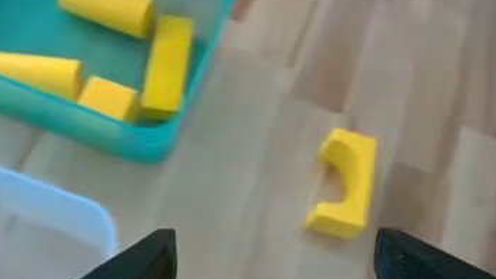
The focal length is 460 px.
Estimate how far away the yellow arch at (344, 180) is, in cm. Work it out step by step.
Real span ≈ 6.5 cm
Edges: (334, 235), (354, 132)
Span in pixels = sqrt((354 - 334)^2 + (235 - 132)^2) = 105 px
Distance = focal length * real span / span in pixels = 460 * 6.5 / 105 = 28.5 cm
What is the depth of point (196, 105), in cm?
31.3
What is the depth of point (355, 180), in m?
0.29
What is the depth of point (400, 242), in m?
0.10
